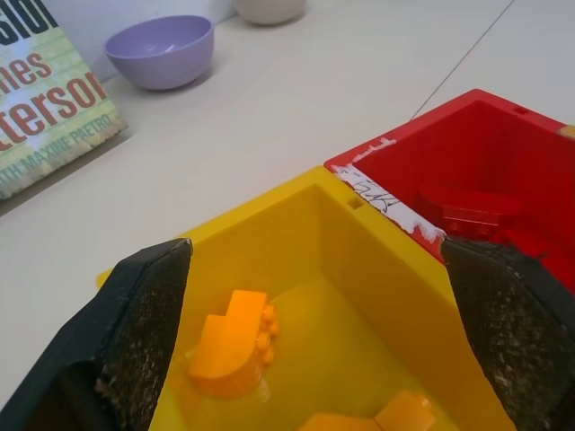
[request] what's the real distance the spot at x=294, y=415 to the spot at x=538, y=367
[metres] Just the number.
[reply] 0.131
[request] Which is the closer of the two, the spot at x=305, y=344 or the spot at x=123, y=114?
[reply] spot at x=305, y=344
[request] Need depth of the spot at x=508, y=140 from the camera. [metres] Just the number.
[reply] 0.203
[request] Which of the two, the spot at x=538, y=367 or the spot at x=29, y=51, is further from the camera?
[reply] spot at x=29, y=51
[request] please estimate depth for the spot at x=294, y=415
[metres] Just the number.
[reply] 0.168
